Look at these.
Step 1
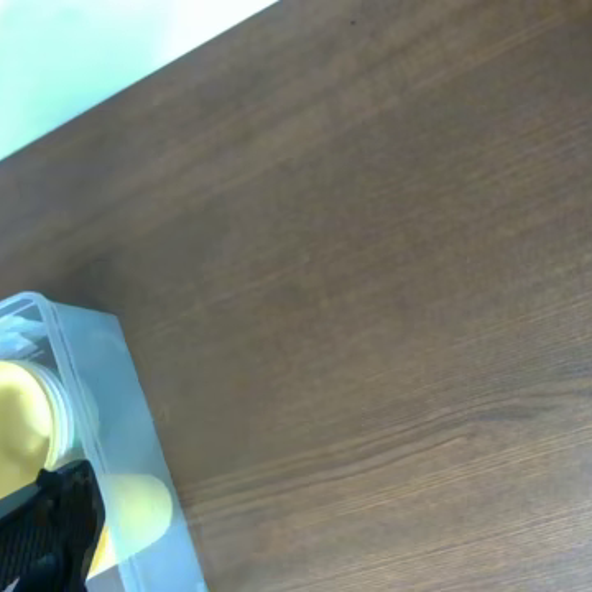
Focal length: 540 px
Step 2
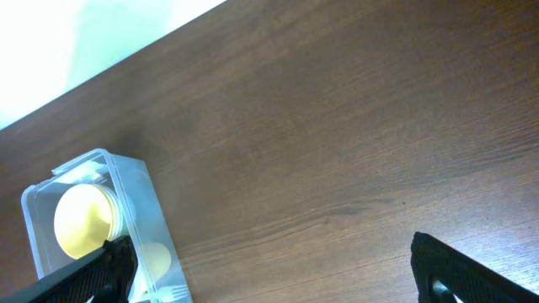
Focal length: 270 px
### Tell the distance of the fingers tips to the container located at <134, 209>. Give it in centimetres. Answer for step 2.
38

